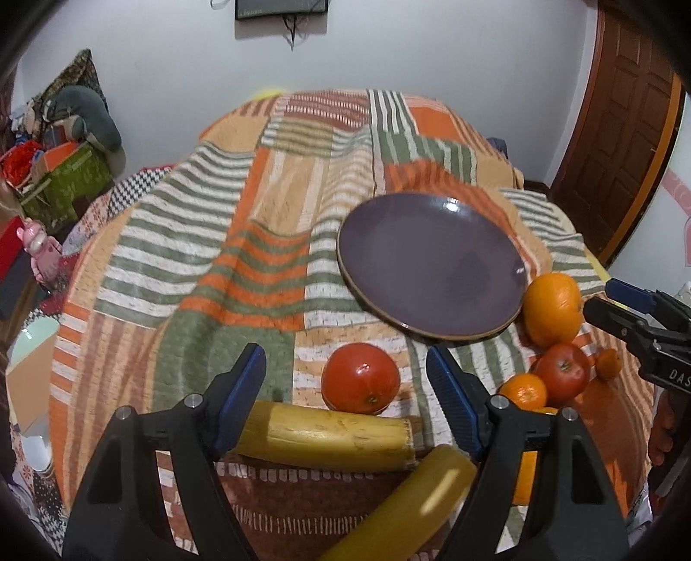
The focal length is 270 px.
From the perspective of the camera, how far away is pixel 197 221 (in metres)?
0.26

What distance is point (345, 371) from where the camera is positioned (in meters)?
0.14

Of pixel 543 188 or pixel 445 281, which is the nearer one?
pixel 445 281

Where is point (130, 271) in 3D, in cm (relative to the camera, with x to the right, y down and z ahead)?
(-21.3, -0.7, 19.8)

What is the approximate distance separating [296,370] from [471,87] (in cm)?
163.8

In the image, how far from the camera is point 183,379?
14.5cm

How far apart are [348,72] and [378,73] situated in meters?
0.15

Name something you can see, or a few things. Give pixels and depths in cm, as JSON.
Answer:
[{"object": "striped blanket", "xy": [194, 242], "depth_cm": 24.7}, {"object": "red tomato", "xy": [359, 379], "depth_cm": 13.6}]

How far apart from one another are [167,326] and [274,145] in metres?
0.33

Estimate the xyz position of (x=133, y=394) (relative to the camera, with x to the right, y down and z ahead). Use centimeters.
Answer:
(-15.2, 8.3, 13.0)

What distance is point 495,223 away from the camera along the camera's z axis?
274 mm

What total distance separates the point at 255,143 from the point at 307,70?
3.082 ft

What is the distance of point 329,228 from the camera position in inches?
9.94

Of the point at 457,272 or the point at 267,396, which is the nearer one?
the point at 267,396

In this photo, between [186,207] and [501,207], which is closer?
[186,207]

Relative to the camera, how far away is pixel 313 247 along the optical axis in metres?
0.24

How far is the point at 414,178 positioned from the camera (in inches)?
13.49

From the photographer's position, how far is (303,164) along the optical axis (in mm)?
368
